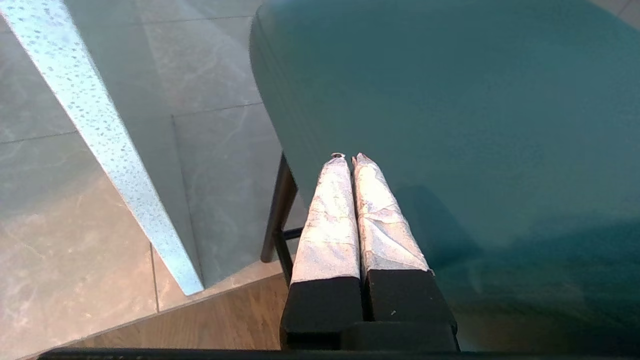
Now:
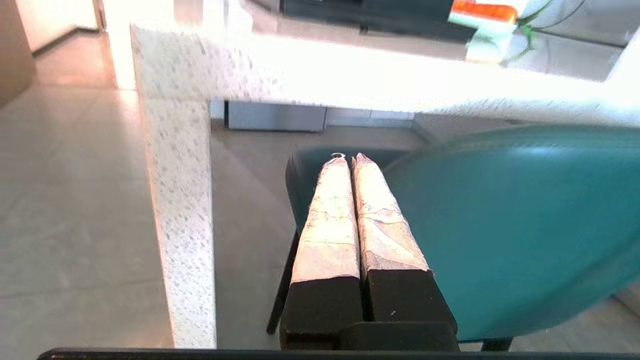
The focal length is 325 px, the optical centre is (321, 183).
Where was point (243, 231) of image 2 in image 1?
[183, 81]
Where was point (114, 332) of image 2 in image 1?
[53, 185]
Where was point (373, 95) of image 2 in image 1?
out of view
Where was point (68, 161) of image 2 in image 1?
out of view
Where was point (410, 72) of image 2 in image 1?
out of view
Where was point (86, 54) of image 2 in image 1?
out of view
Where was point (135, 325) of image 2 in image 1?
[75, 177]
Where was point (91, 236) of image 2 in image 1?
[0, 97]
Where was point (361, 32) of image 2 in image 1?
out of view
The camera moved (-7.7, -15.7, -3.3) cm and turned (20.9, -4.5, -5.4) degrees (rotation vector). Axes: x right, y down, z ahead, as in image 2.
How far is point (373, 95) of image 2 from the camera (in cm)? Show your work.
Same point in image 1: out of view, so can't triangulate
Estimated depth ≈ 22.3 cm
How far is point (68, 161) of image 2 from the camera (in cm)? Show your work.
Same point in image 1: out of view, so can't triangulate
Estimated depth ≈ 147.6 cm
